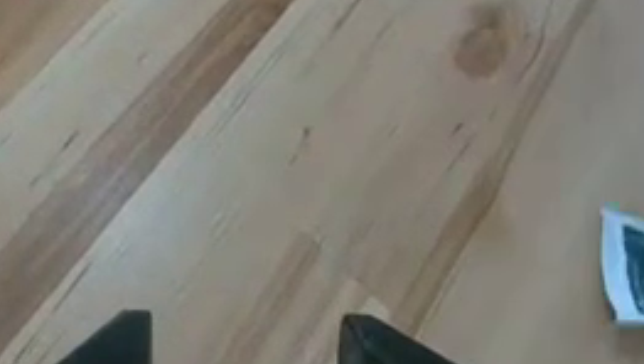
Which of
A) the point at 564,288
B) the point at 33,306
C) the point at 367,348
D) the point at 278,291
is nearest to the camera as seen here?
the point at 367,348

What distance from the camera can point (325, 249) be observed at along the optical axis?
0.26m

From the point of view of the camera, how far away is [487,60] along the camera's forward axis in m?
0.31

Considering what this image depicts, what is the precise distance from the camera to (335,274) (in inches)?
10.07

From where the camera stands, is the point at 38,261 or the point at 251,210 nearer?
the point at 38,261

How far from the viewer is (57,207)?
0.706 ft

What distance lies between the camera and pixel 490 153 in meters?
0.30

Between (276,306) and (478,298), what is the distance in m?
0.08

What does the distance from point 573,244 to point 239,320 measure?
0.14 meters

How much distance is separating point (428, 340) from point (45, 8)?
0.16 meters

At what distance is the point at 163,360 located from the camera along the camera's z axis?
0.720 ft

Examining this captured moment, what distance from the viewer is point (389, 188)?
275 mm

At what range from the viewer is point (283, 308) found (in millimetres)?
243

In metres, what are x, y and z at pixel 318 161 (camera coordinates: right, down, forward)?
(-0.002, -0.007, 0.264)

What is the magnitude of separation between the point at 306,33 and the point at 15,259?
0.12m

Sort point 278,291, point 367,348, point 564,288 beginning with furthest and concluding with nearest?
1. point 564,288
2. point 278,291
3. point 367,348

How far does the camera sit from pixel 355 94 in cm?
27.9

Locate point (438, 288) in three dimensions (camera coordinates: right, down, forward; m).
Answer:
(0.037, 0.036, 0.275)

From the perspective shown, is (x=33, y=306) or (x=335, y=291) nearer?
(x=33, y=306)

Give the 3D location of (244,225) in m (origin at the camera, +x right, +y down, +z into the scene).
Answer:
(-0.024, 0.013, 0.244)

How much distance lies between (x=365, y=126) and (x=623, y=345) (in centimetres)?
12.6

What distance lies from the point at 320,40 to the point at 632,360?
0.16 metres
